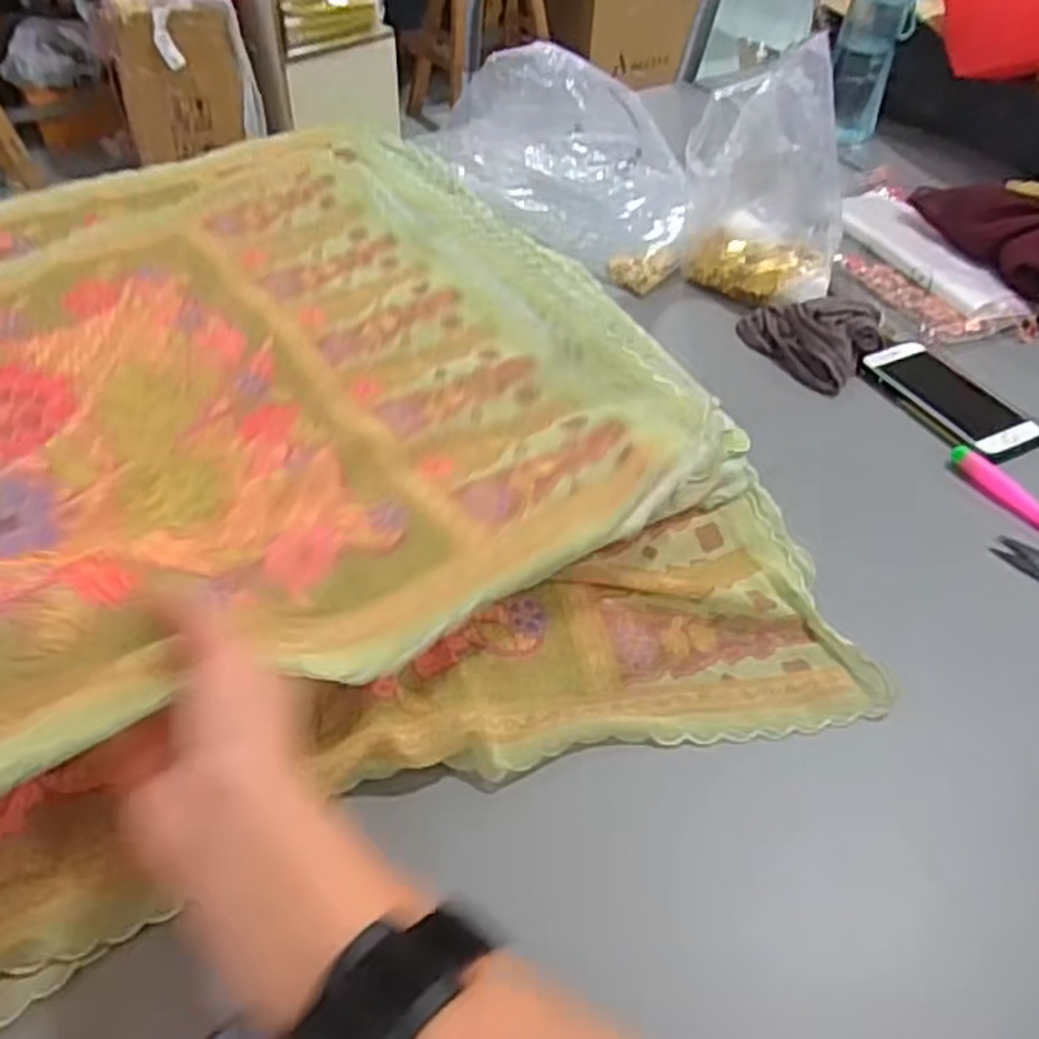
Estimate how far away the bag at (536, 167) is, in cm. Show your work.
Edge pixels: (468, 81), (681, 240)
Real size ~ 26.0 cm
Size in the image = sqrt((681 - 468)**2 + (240 - 81)**2) = 266 px
Focal length ~ 900 px
Depth = focal length * real size / size in the image = 900 * 26.0 / 266 = 88.0 cm
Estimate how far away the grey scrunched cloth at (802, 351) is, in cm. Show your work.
Edge pixels: (738, 337), (884, 337)
Real size ~ 11.9 cm
Size in the image = 884 - 738 = 146 px
Depth = focal length * real size / size in the image = 900 * 11.9 / 146 = 73.4 cm
